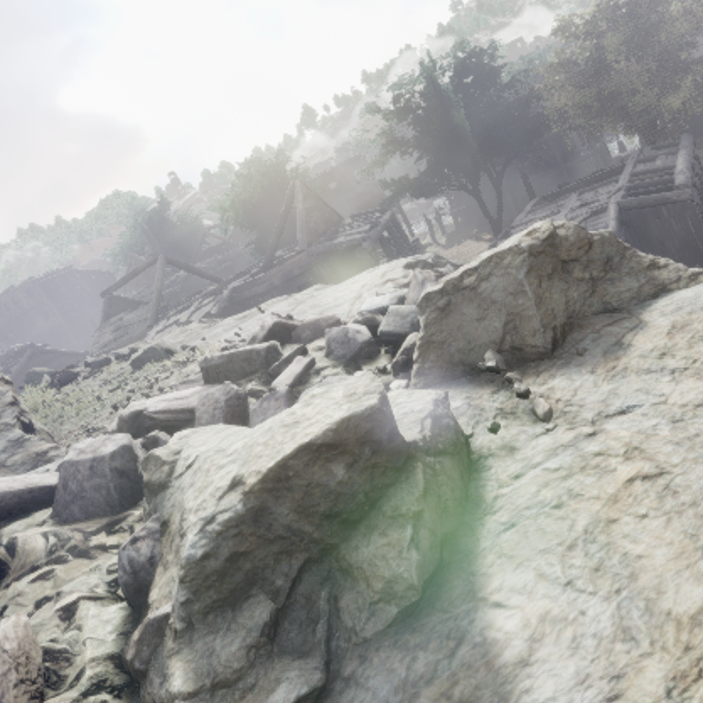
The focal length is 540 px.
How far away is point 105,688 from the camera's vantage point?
228 cm

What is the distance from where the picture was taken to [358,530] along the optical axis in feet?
6.74

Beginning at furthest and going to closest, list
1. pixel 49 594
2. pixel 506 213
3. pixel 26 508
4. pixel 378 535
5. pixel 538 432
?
pixel 506 213, pixel 26 508, pixel 49 594, pixel 538 432, pixel 378 535

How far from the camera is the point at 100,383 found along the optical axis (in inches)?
471

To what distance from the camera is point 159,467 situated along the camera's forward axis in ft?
9.68

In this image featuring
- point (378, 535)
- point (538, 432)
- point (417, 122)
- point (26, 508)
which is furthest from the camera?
point (417, 122)

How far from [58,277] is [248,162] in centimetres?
3325

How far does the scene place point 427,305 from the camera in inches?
141

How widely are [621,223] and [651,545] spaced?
66.2 ft

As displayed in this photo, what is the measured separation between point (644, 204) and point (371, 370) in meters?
18.4

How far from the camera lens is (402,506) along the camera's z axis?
1990 millimetres

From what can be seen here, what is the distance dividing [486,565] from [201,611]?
3.41 ft

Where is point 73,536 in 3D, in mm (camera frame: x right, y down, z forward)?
(-1569, 1045, 3198)

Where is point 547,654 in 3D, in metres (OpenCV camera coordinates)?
(0.54, 0.83, 1.49)

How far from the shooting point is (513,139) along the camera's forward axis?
33.7 m

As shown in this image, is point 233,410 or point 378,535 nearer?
point 378,535

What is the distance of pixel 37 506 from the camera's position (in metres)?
3.73

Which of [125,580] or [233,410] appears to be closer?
[125,580]

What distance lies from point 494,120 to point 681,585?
120 feet

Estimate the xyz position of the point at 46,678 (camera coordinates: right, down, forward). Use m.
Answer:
(-1.26, 1.36, 2.38)

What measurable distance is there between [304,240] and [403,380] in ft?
73.2

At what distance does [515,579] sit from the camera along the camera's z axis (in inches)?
69.6

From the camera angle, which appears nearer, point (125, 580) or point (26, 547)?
point (125, 580)
